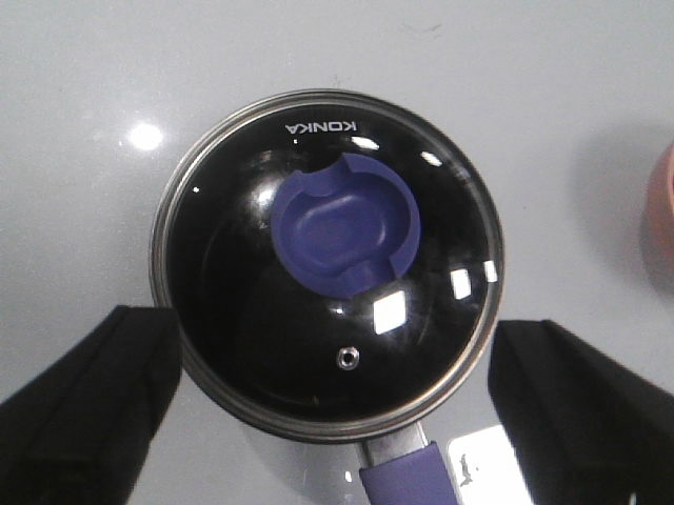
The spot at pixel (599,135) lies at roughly 38.2 centimetres from the camera.
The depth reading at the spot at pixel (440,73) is 38.3 centimetres.
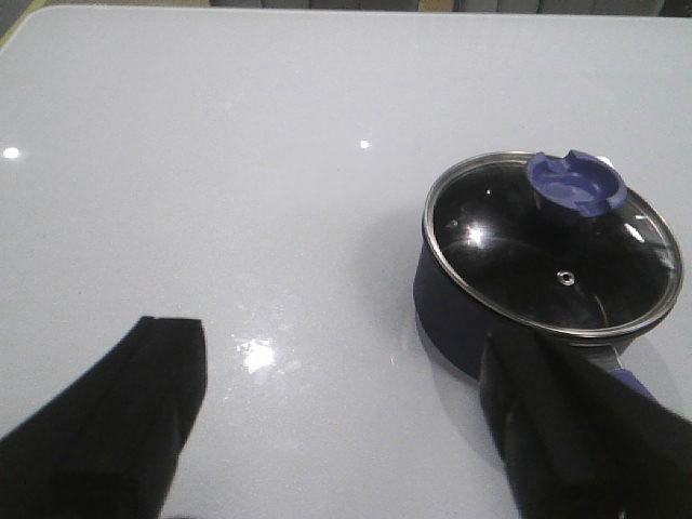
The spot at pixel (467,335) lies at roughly 35.2 centimetres from the camera.
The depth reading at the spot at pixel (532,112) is 63.3 centimetres.
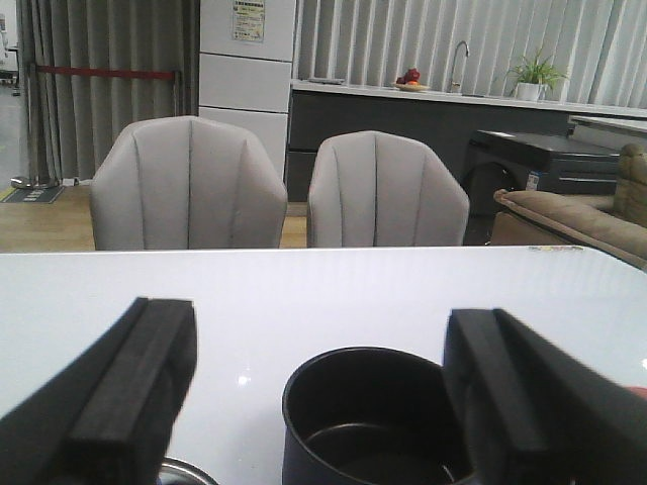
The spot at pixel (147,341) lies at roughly 8.8 centimetres from the camera.
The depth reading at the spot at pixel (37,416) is 7.0 centimetres.
